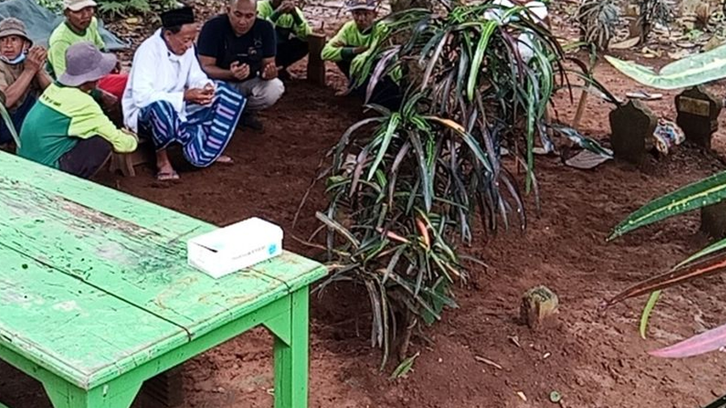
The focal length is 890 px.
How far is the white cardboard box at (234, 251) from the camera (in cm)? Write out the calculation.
Endpoints: (189, 263), (283, 230)
True span ≈ 20.5 cm
Span in the image = √((283 - 189)² + (263 - 230)²) = 100 px
Distance from the camera = focal length × true span / span in the image = 890 × 20.5 / 100 = 182.4 cm
